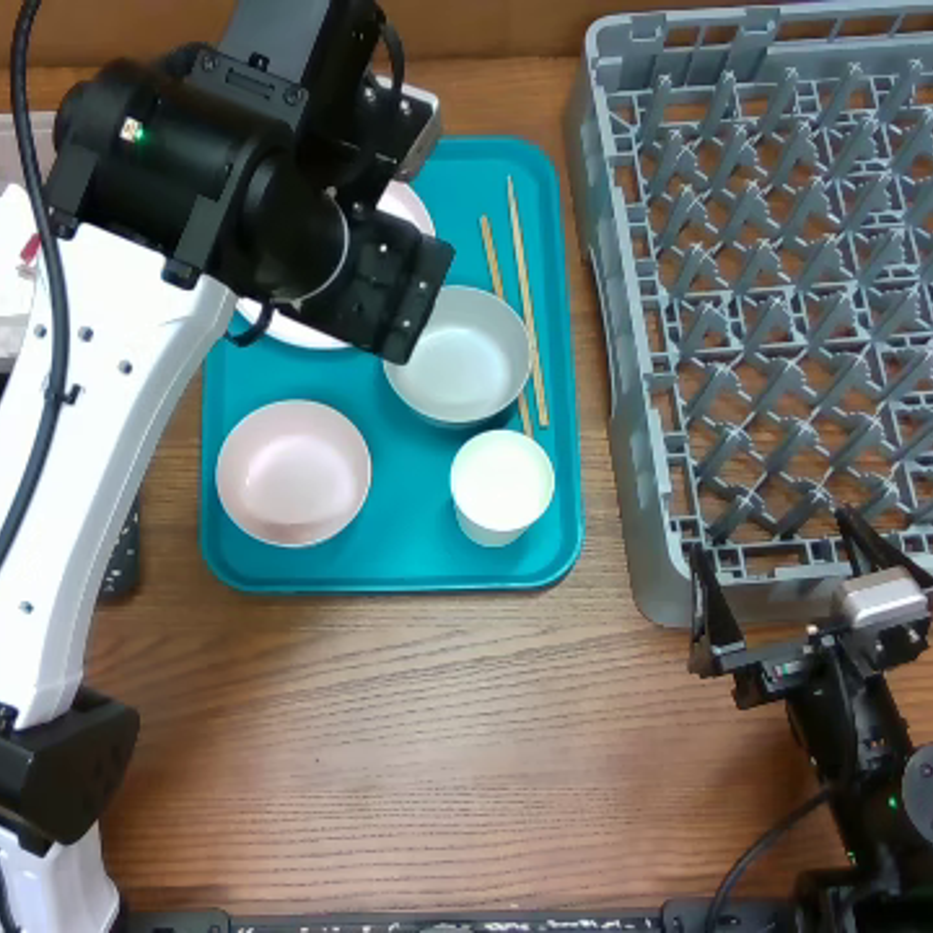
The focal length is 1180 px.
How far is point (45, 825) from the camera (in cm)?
44.4
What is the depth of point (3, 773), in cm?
41.0
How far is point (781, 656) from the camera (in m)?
0.680
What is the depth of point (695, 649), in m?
0.737
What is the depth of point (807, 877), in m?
0.719
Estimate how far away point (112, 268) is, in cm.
41.4
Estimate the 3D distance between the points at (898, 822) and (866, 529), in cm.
19.0
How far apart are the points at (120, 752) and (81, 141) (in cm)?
25.1
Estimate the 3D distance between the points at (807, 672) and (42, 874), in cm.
42.7
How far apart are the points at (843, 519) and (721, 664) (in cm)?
13.8
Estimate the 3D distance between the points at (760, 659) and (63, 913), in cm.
40.6
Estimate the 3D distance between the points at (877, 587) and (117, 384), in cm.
52.9
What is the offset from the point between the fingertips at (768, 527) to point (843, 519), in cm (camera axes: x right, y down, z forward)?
4.7, -0.5, 0.0
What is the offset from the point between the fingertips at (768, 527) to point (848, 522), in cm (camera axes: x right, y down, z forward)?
4.8, -0.4, -0.7
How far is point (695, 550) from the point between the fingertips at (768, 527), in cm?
5.1
